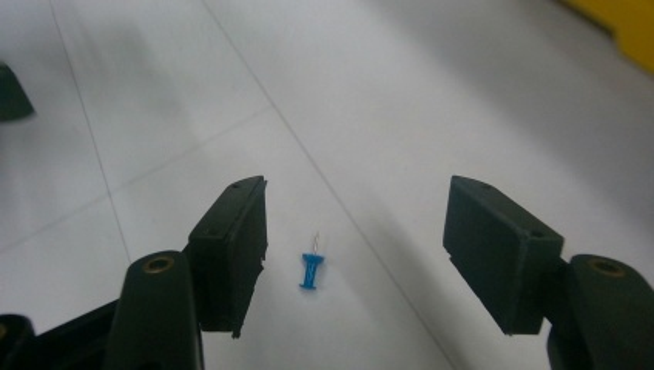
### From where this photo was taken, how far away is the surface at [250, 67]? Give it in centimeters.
19.1 cm

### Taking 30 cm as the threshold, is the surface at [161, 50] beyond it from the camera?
no

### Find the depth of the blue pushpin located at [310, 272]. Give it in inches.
5.2 in

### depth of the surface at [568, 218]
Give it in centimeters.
13.4 cm

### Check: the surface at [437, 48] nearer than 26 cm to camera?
yes

